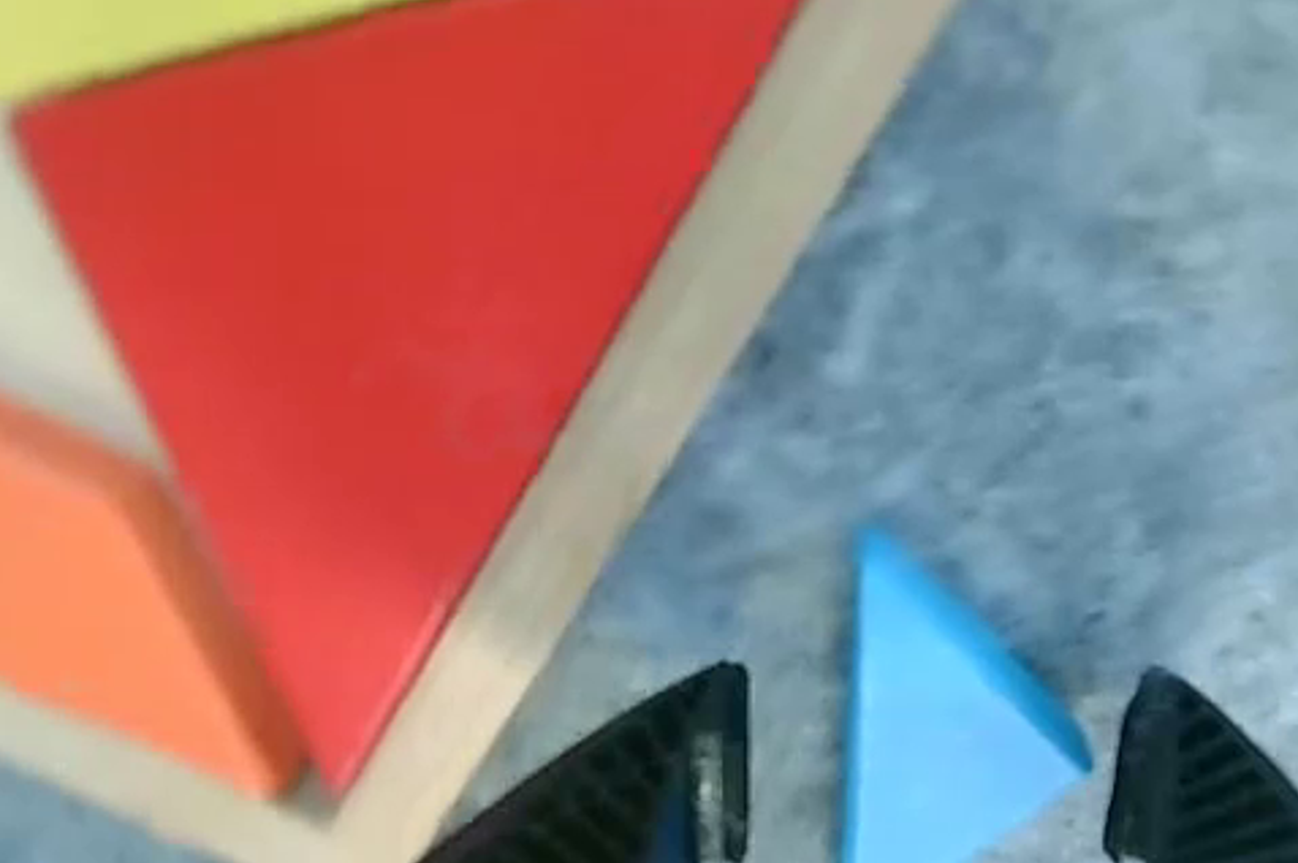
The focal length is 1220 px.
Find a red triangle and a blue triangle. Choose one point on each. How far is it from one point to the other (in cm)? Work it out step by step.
Red triangle: pixel (367, 242), depth ≈ 10.0 cm
Blue triangle: pixel (965, 747), depth ≈ 12.2 cm
Difference in the image plane ≈ 6.9 cm
Depth difference = 12.2 - 10.0 = 2.2 cm
Total distance = √(difference in the image plane² + depth difference²) = √(6.9² + 2.2²) = 7.2 cm
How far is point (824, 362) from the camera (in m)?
0.113
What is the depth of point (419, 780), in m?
0.121
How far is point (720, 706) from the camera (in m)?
0.114
